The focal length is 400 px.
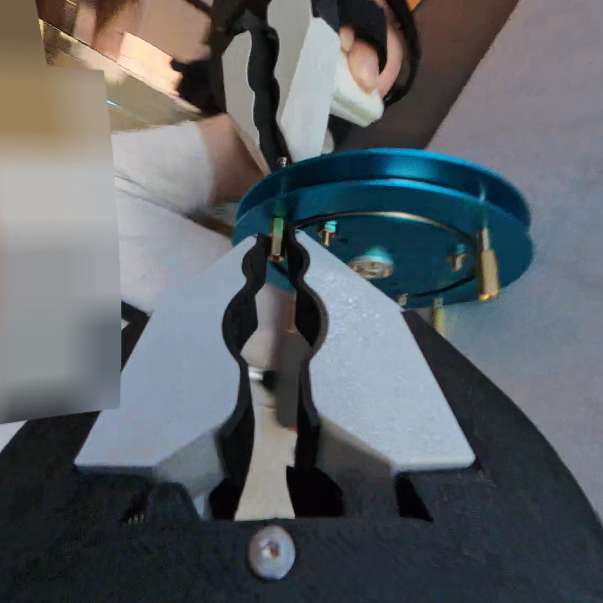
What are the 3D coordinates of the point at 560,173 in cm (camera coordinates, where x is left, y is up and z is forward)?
(-11.5, 5.9, 18.5)

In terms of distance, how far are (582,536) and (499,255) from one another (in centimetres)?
11.4

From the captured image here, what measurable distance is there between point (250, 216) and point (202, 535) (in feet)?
0.378

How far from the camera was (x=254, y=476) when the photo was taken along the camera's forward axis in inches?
13.48

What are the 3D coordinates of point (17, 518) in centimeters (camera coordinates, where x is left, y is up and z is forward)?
(4.1, -3.0, 5.8)

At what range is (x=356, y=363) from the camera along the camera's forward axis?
0.276 feet

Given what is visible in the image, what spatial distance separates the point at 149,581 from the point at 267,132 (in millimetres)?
154

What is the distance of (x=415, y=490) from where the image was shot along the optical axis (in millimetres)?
64

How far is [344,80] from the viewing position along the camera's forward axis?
0.559 feet

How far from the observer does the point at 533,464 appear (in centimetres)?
6.9

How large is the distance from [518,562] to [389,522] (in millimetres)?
17

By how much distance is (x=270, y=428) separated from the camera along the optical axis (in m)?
0.351

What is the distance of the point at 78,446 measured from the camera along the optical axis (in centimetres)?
6.7

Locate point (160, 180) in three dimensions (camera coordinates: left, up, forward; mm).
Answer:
(161, 138, 435)

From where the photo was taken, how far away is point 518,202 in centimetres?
13.6

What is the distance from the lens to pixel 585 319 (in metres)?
0.156

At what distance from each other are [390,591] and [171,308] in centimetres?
7.0
